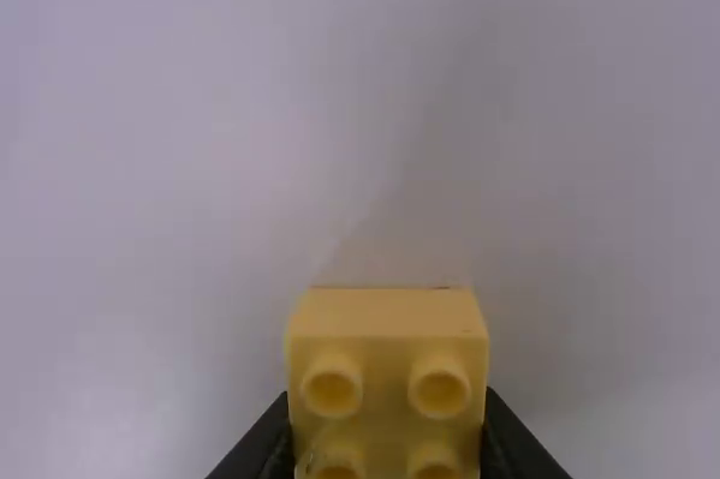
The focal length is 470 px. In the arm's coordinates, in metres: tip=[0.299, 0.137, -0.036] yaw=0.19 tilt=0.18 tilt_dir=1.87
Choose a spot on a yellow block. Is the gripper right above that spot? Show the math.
Yellow block: at (387, 431)
Going straight down, the gripper lands at: (389, 415)
Offset right in the image ~ 0.000 m
Offset up in the image ~ 0.009 m (as if seen from straight overhead; perspective puts the point's pixel below the landing spot)
Image right, in the arm's axes = (cos(yaw), sin(yaw)) = (cos(0.19), sin(0.19)) = (0.982, 0.189)
Image up, in the arm's axes = (-sin(yaw), cos(yaw)) = (-0.189, 0.982)
Move = offset right * image right + offset up * image up = 0.000 * (0.982, 0.189) + 0.009 * (-0.189, 0.982) = (-0.002, 0.009) m
Goal = tip + move = (0.299, 0.137) + (-0.002, 0.009) = (0.297, 0.146) m
Distance to move = sqrt((-0.002)**2 + 0.009**2) = 0.009 m
Lined up (within 0.02 m)? 0.009 < 0.02, so yes
